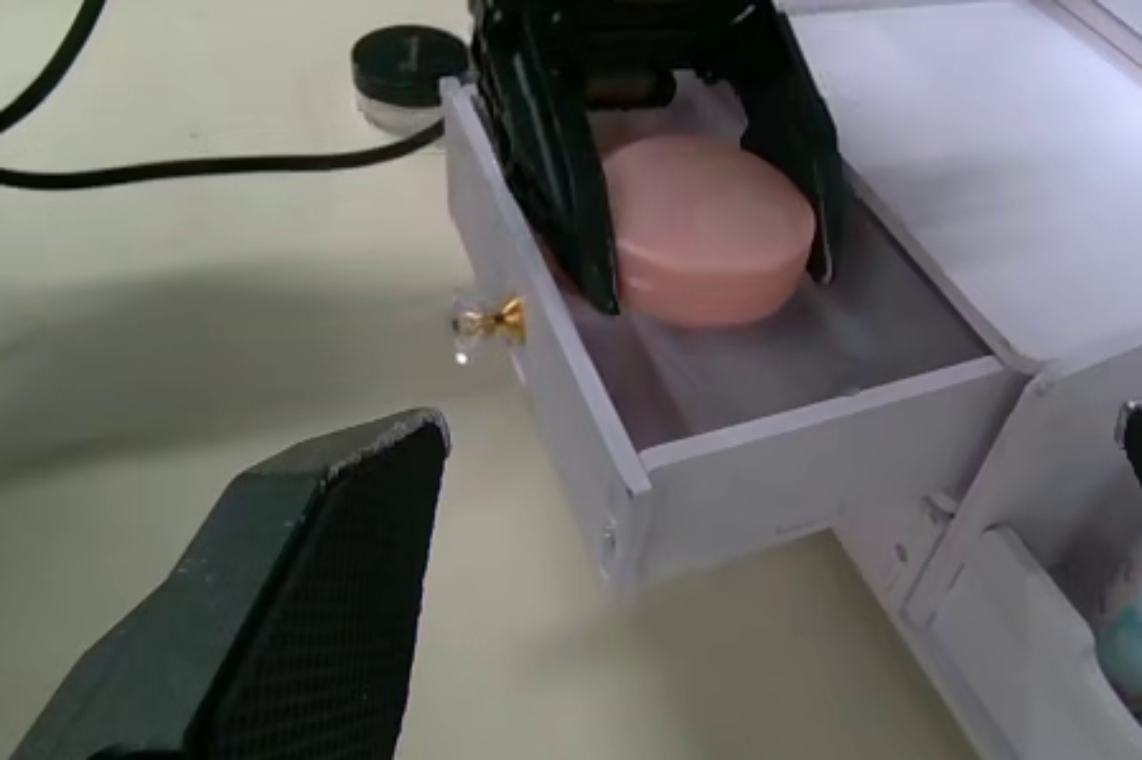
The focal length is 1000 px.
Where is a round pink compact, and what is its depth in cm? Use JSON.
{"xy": [715, 230], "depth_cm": 23.0}
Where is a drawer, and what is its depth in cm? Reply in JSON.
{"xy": [705, 446], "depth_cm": 19.0}
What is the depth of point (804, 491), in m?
0.21
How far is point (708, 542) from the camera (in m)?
0.21
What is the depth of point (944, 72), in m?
0.30
